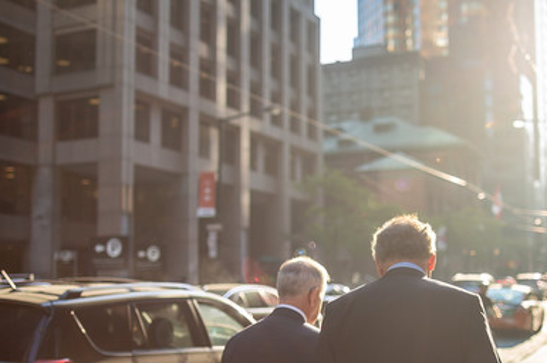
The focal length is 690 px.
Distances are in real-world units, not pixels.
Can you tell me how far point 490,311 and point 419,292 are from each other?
17.8 metres

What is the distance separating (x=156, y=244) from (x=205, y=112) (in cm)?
908

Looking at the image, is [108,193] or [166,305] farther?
[108,193]

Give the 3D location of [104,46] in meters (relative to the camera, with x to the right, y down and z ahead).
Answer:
(-8.77, -7.04, 38.10)

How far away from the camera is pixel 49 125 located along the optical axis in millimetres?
40455

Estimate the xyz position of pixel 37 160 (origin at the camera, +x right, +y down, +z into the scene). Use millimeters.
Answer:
(-13172, -1057, 40685)

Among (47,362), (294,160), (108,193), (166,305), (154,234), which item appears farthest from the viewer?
(294,160)

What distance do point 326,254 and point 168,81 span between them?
19093 mm

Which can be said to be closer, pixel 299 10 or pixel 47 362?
pixel 47 362

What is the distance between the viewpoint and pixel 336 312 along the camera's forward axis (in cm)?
257

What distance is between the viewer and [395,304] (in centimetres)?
246

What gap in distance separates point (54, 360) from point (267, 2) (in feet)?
159

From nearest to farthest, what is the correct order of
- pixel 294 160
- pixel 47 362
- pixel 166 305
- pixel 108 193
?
1. pixel 47 362
2. pixel 166 305
3. pixel 108 193
4. pixel 294 160

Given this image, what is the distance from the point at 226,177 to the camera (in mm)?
46422

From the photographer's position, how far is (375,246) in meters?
2.81

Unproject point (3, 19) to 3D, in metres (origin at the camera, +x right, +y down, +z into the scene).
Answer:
(-15.46, -9.29, 42.68)

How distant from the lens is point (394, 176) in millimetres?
72900

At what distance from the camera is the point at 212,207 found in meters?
40.2

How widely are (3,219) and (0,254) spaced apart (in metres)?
2.55

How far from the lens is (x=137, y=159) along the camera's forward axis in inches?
1535

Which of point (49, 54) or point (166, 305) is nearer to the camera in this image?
point (166, 305)

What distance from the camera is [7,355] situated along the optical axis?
16.4 ft

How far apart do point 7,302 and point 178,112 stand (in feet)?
123
